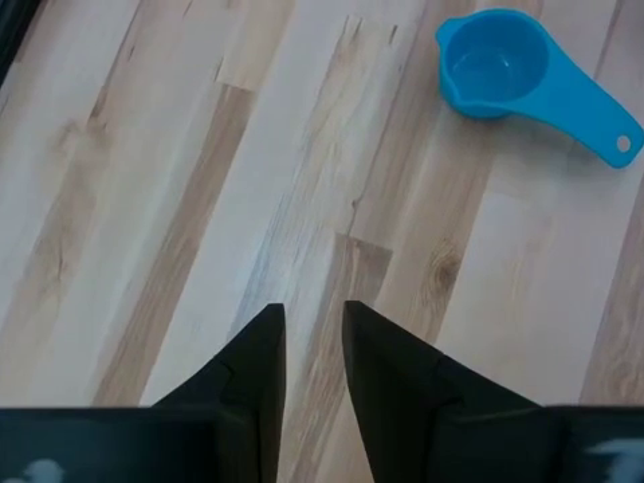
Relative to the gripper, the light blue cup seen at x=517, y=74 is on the right.
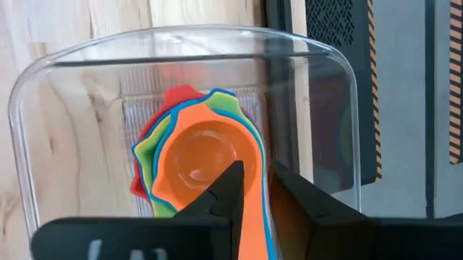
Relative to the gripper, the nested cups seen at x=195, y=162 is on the left.
